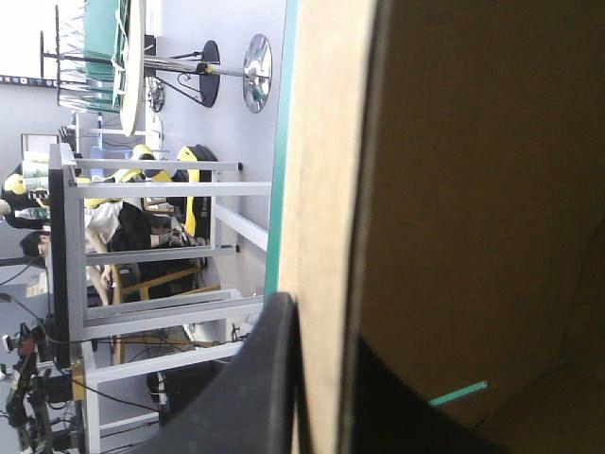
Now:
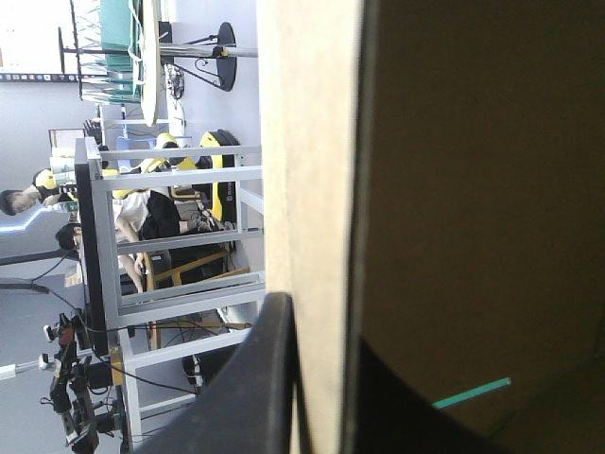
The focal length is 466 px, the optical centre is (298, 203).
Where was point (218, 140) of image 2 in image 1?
[196, 155]
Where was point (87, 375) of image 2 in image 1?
[46, 389]
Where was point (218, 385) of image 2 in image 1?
on the gripper
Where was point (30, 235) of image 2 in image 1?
out of view
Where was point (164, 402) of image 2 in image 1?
[125, 420]
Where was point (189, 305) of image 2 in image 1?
[157, 319]
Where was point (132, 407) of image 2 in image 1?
[92, 423]
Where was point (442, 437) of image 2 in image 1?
on the gripper
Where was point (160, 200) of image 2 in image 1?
[132, 212]
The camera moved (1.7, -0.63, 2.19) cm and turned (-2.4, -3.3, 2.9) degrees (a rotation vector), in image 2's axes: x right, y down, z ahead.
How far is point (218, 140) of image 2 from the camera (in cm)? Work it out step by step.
Same point in image 1: (196, 155)
Lens distortion: small
With the camera's turn undone = (196, 155) rotated by (2.4, 3.3, -2.9) degrees = (221, 140)
Parallax in x = 221 - 218 = 3 px, too small to triangulate
Depth: about 353.5 cm
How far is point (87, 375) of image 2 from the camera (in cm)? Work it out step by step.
Same point in image 1: (46, 389)
Lens distortion: small
With the camera's turn undone = (46, 389) rotated by (2.4, 3.3, -2.9) degrees = (92, 373)
Parallax in x = 92 - 87 = 5 px, too small to triangulate
Depth: about 260.4 cm
